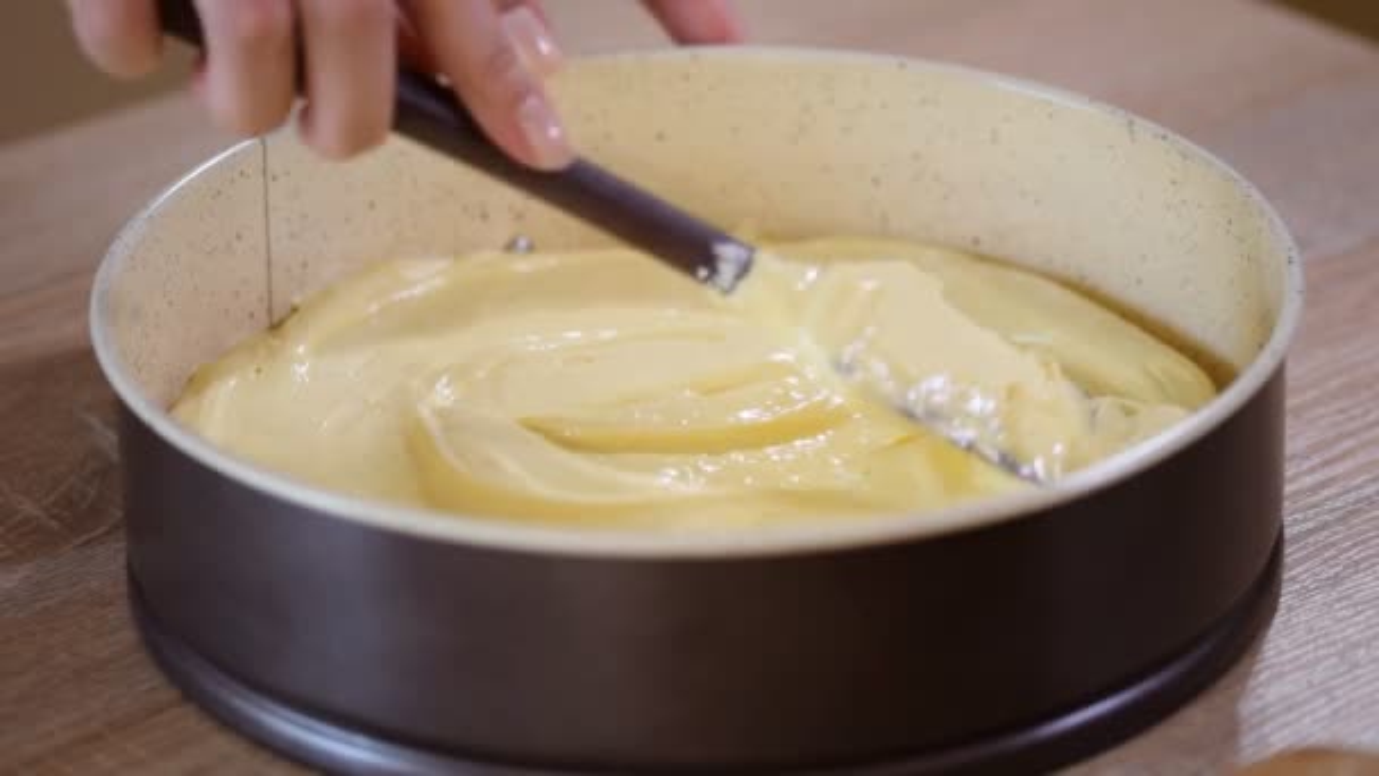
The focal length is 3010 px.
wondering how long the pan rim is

9.3 inches.

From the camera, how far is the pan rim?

24.1 inches.

